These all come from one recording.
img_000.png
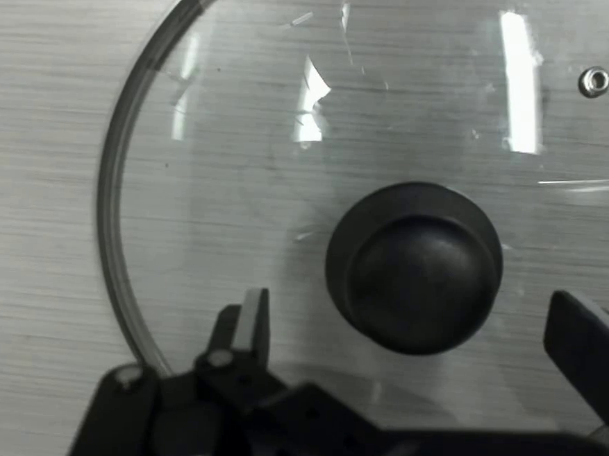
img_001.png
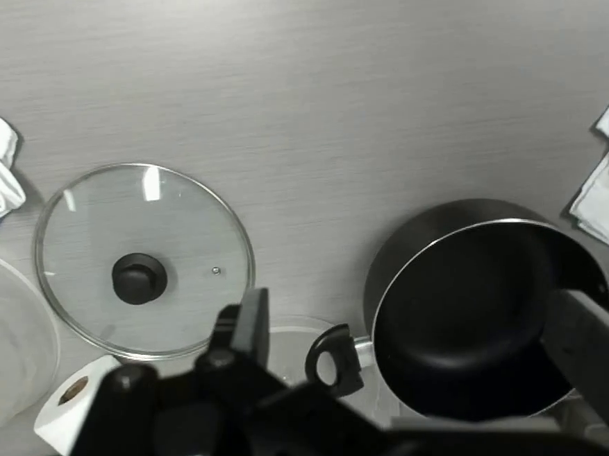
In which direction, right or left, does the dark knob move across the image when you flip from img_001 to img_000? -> Right.
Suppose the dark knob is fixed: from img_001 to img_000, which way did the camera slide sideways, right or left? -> Left.
